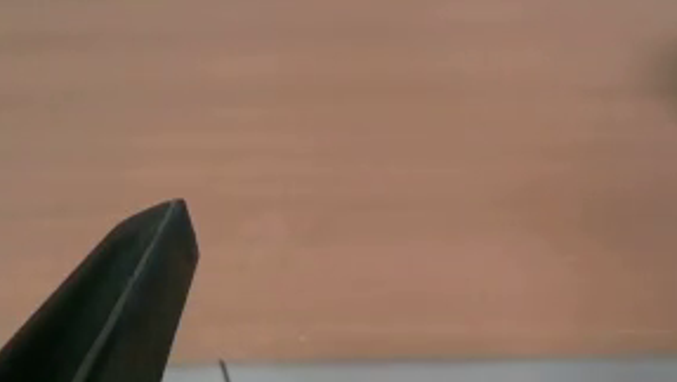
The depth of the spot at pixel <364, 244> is 458 mm.
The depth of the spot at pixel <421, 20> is 707 mm.
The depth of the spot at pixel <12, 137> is 582 mm.
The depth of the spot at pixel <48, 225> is 495 mm.
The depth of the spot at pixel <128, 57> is 672 mm.
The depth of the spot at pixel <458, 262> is 439 mm.
